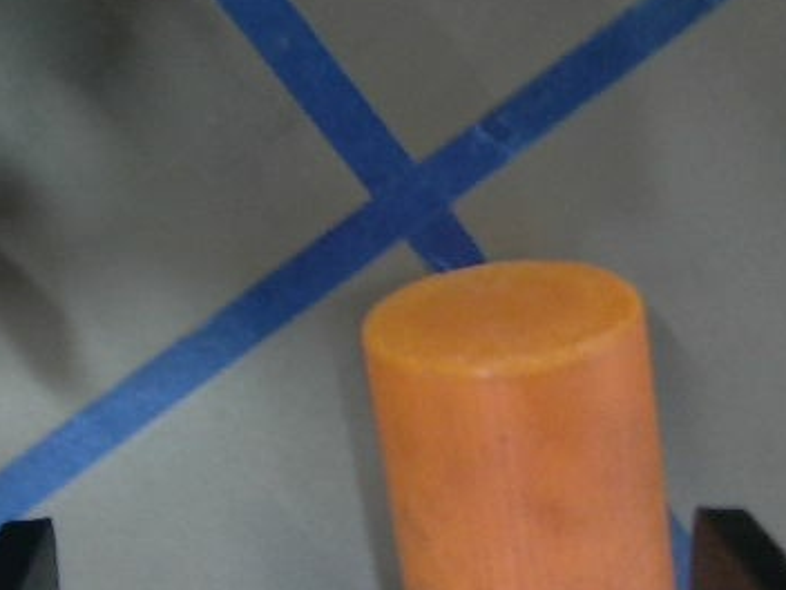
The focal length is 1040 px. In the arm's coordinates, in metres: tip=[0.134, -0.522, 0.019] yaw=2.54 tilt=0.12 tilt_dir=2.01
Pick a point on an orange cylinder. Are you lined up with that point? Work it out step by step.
Orange cylinder: at (510, 369)
Where the gripper would land: (331, 435)
Gap right in the image ~ 0.022 m
Gap up in the image ~ 0.028 m
Image right, in the arm's axes = (cos(yaw), sin(yaw)) = (cos(2.54), sin(2.54)) = (-0.824, 0.566)
Image up, in the arm's axes = (-sin(yaw), cos(yaw)) = (-0.566, -0.824)
Move = gap right * image right + gap up * image up = 0.022 * (-0.824, 0.566) + 0.028 * (-0.566, -0.824) = (-0.034, -0.011) m
Goal = tip + move = (0.134, -0.522) + (-0.034, -0.011) = (0.100, -0.533) m
Distance to move = sqrt((-0.034)**2 + (-0.011)**2) = 0.036 m
Lined up (within 0.02 m)? 0.036 >= 0.02, so no
